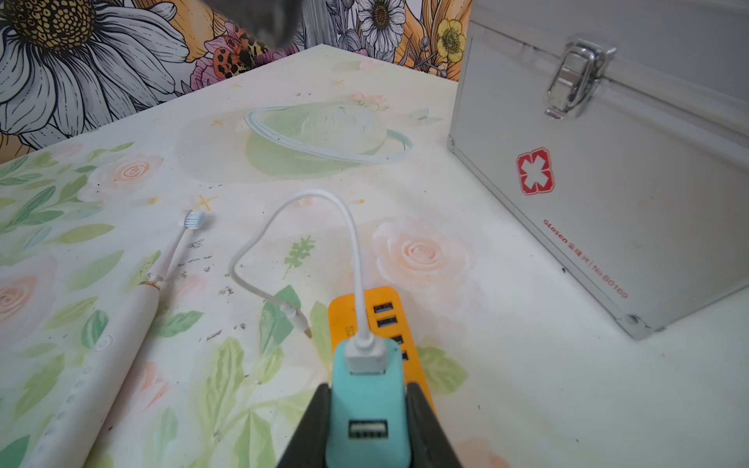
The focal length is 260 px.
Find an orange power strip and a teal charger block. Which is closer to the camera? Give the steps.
Orange power strip: pixel (388, 324), depth ≈ 16.0 cm
Teal charger block: pixel (368, 434), depth ≈ 7.1 cm
Depths: 7.1 < 16.0
Closer to the camera: teal charger block
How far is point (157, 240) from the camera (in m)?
0.27
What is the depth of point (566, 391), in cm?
16.5
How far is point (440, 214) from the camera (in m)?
0.26
